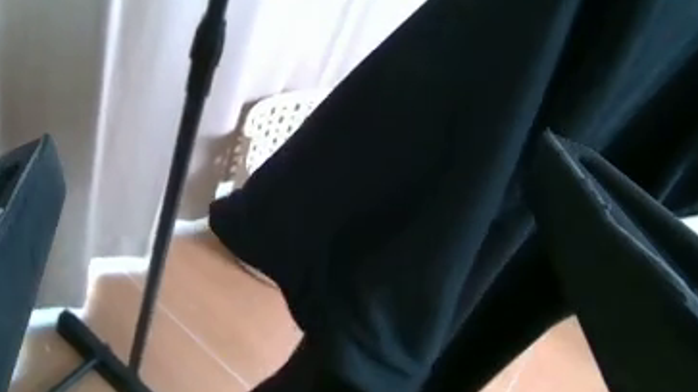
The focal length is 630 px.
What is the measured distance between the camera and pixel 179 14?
0.853 m

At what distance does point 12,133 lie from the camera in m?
0.745

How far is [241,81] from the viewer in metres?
1.168

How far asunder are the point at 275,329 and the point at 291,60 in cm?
57.4

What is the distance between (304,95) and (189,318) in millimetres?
559

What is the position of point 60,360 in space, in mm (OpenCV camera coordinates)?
(-539, 309, 1106)

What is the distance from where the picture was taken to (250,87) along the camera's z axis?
47.91 inches

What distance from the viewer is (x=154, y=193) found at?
1155 mm

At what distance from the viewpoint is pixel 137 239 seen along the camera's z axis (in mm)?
1246

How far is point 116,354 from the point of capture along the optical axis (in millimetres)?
1159

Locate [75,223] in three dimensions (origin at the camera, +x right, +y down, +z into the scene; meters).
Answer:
(-0.453, 0.047, 0.983)

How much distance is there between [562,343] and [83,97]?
50.83 inches

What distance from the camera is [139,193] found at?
3.695ft

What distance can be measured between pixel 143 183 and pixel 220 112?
0.200m

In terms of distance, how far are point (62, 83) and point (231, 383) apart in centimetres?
71.9

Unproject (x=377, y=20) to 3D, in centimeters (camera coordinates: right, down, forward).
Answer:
(6.5, -42.6, 152.6)

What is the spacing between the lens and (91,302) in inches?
47.59

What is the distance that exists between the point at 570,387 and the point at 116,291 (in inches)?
40.99
